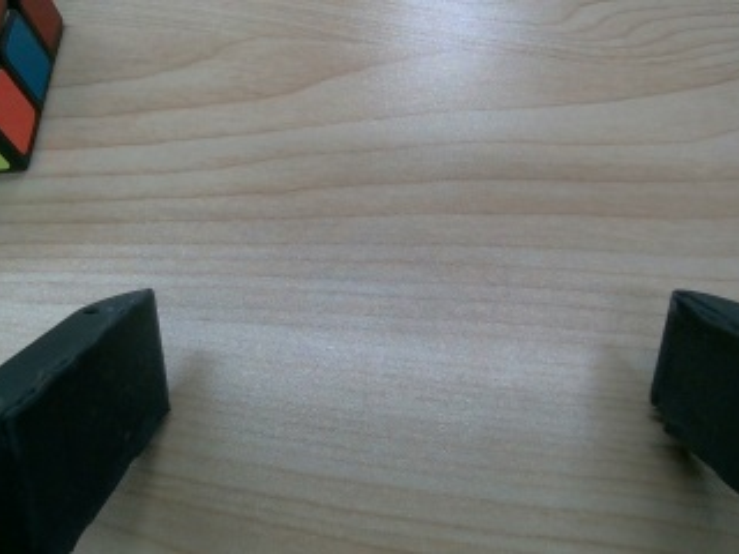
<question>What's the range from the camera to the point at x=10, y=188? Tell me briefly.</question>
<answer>Around 11.7 centimeters.</answer>
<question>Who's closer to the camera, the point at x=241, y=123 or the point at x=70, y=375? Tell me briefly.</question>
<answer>The point at x=70, y=375 is nearer.</answer>
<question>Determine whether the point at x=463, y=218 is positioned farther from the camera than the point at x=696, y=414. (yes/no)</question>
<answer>Yes.</answer>
